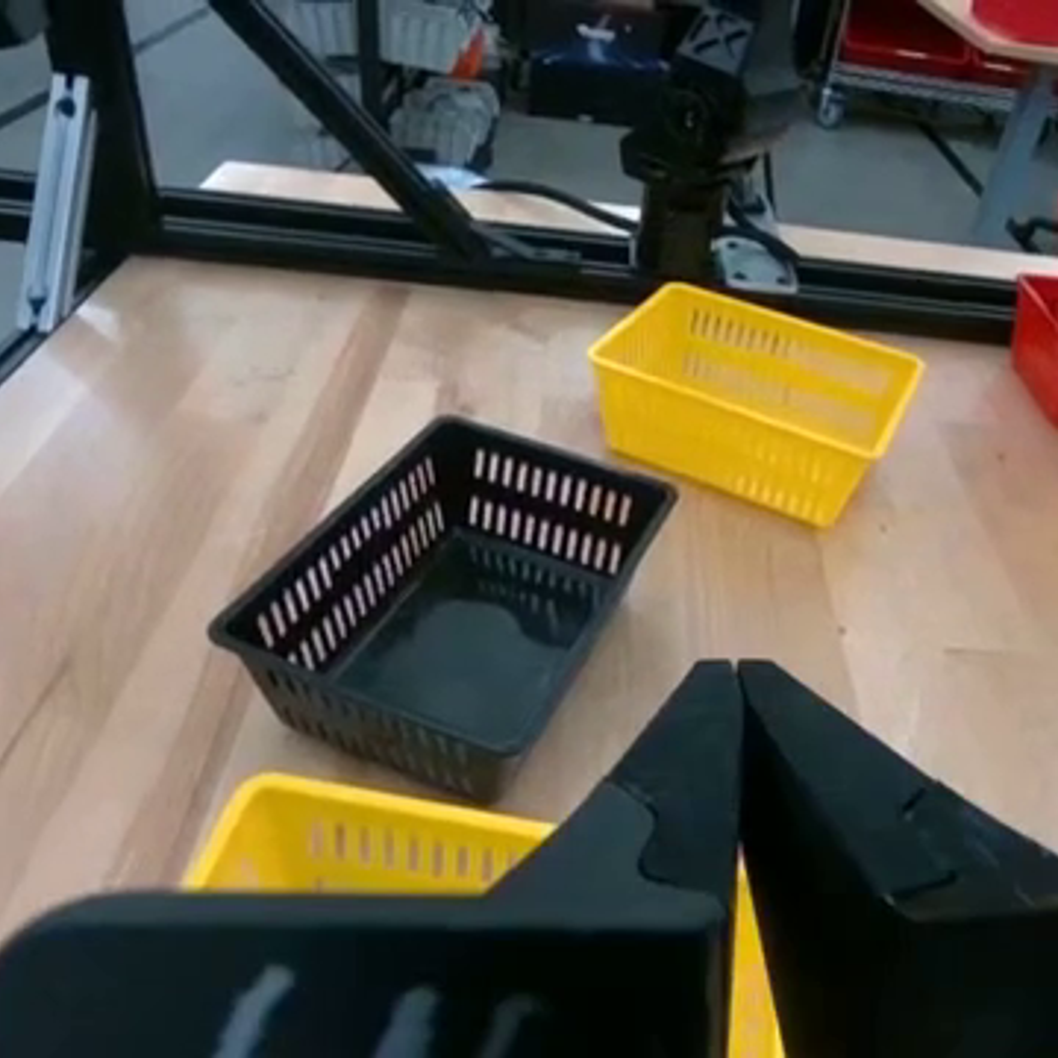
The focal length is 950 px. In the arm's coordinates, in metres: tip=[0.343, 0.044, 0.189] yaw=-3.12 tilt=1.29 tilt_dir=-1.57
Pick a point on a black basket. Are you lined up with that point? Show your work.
Black basket: pixel (415, 630)
Going straight down, the gripper lands: below the picture
Offset right in the picture ≈ -0.088 m
Offset up in the picture ≈ 0.205 m
Picture right, in the arm's axes = (cos(yaw), sin(yaw)) = (cos(-3.12), sin(-3.12)) = (-1.000, -0.022)
Picture up, in the arm's axes = (-sin(yaw), cos(yaw)) = (0.022, -1.000)
Move = offset right × picture right + offset up × picture up = -0.088 × (-1.000, -0.022) + 0.205 × (0.022, -1.000) = (0.093, -0.203) m
Goal = tip + move = (0.343, 0.044) + (0.093, -0.203) = (0.436, -0.159) m
Length of the move = √(0.093² + (-0.203)²) = 0.223 m
Lined up (within 0.02 m)? 0.223 ≥ 0.02, so no
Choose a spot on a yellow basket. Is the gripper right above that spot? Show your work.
Yellow basket: pixel (789, 386)
Going straight down, the gripper lands: below the picture
Offset right in the picture ≈ 0.086 m
Offset up in the picture ≈ 0.405 m
Picture right, in the arm's axes = (cos(yaw), sin(yaw)) = (cos(-3.12), sin(-3.12)) = (-1.000, -0.022)
Picture up, in the arm's axes = (-sin(yaw), cos(yaw)) = (0.022, -1.000)
Move = offset right × picture right + offset up × picture up = 0.086 × (-1.000, -0.022) + 0.405 × (0.022, -1.000) = (-0.077, -0.407) m
Goal = tip + move = (0.343, 0.044) + (-0.077, -0.407) = (0.266, -0.363) m
Length of the move = √((-0.077)² + (-0.407)²) = 0.414 m
Lined up (within 0.02 m)? 0.414 ≥ 0.02, so no
